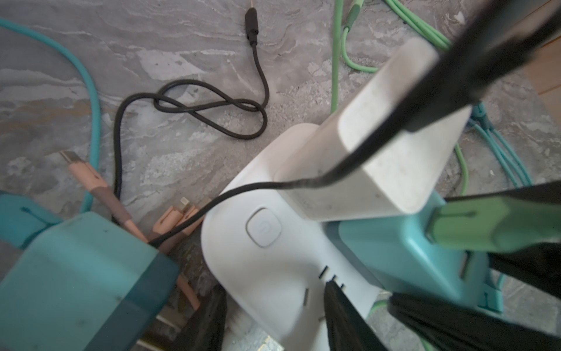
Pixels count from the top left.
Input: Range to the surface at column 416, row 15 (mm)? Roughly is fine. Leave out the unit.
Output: 225
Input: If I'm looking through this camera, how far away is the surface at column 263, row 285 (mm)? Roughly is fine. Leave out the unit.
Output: 90
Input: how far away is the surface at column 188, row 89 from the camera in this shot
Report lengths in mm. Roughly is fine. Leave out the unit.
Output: 127
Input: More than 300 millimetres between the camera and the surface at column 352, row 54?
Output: no
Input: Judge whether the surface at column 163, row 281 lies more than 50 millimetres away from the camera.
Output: yes
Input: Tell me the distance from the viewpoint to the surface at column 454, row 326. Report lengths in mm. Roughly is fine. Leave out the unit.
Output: 65
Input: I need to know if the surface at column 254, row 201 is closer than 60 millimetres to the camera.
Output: no
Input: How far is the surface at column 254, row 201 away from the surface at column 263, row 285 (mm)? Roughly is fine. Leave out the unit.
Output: 36
